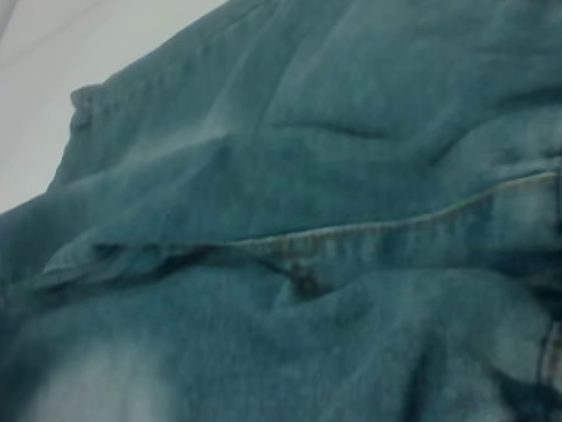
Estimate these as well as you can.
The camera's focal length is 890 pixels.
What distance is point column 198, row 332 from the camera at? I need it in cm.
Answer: 37.9 cm
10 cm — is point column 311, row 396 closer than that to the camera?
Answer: no
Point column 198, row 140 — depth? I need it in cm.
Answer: 45.6 cm
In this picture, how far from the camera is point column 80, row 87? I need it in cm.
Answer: 63.6 cm
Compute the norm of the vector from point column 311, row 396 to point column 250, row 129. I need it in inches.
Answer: 5.7 in
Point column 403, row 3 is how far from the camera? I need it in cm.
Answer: 34.5 cm
